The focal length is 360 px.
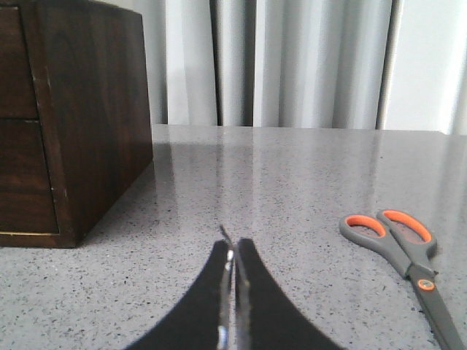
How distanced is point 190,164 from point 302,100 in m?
0.32

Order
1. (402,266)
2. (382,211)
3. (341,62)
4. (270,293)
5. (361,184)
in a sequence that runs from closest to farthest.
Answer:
(270,293) < (402,266) < (382,211) < (361,184) < (341,62)

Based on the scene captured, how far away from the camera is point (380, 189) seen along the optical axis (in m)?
0.44

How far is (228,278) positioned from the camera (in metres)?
0.09

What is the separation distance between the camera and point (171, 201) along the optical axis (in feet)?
1.35

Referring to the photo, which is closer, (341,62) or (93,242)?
(93,242)

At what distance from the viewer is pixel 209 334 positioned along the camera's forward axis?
66 millimetres

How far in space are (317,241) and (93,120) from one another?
240mm

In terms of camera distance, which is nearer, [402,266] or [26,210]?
[402,266]

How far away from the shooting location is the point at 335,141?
646mm

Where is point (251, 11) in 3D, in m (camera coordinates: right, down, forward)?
(0.029, -0.303, 0.696)

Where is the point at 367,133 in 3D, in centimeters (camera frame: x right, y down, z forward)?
(25.6, -6.6, 70.0)

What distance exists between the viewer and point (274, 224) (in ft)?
1.18

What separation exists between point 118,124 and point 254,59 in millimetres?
385

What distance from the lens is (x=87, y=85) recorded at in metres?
0.33

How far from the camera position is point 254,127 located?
0.75 m

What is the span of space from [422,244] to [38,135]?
326mm
